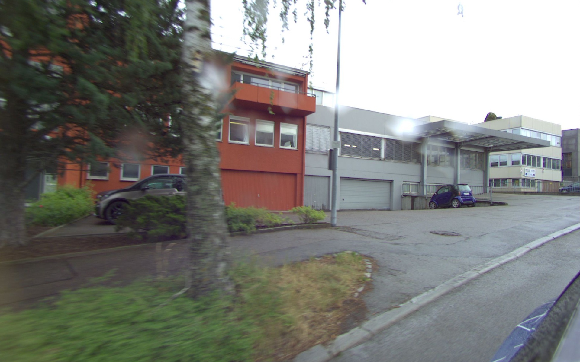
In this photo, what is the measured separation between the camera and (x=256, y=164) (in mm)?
19378

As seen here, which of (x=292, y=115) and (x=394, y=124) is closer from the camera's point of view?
(x=292, y=115)

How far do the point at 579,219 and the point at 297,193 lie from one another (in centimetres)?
1389

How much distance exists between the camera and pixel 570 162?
2113 inches

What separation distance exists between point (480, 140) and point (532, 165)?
19.4 metres

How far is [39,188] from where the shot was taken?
12.7 metres

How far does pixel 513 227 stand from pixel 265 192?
44.5 ft

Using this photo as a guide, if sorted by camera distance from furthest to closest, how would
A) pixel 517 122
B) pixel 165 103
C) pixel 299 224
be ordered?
1. pixel 517 122
2. pixel 299 224
3. pixel 165 103

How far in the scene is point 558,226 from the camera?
30.8 ft

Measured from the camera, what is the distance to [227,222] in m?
7.15

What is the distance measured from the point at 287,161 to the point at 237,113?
4461 millimetres

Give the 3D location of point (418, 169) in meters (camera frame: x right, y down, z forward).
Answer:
(11.67, -0.66, 26.52)

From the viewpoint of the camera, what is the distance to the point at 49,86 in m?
4.68

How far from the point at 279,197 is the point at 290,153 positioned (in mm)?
2996

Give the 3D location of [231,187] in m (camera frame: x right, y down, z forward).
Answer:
(-3.43, 0.58, 18.82)

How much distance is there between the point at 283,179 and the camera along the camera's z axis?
2036 centimetres

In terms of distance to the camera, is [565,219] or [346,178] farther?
[346,178]

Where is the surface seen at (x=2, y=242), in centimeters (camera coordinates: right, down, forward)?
(-474, 105, 501)

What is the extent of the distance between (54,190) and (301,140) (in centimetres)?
1404

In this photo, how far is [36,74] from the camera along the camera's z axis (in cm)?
460

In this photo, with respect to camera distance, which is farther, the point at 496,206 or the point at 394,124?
the point at 394,124

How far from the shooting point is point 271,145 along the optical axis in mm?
19853

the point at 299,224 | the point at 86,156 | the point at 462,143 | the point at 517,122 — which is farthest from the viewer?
the point at 517,122
